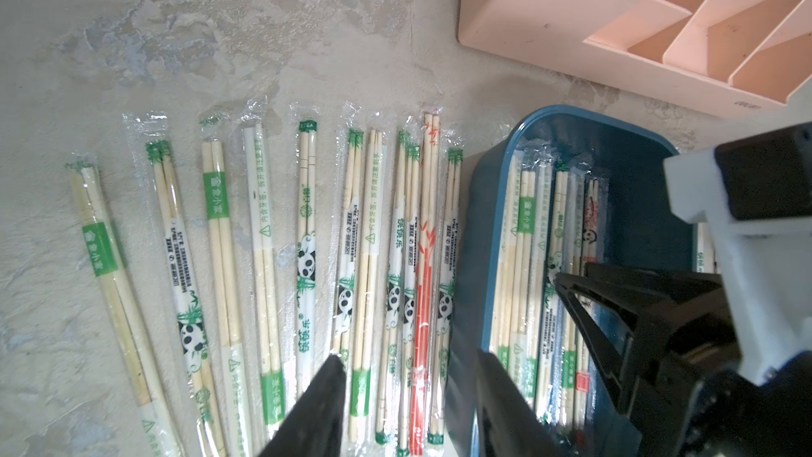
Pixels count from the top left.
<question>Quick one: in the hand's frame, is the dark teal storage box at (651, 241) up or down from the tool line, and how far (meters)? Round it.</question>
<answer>0.05 meters down.</answer>
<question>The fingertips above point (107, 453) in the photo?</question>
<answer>Yes.</answer>
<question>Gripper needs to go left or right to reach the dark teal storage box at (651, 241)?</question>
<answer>Right.</answer>
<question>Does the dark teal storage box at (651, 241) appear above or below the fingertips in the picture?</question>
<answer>Above.</answer>
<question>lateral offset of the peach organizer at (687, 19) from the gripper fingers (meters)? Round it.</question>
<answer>0.20 meters to the right.</answer>
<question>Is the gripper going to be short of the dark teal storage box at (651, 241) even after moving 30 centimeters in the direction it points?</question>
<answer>No.</answer>
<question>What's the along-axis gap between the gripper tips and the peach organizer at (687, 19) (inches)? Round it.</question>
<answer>~8 inches.</answer>
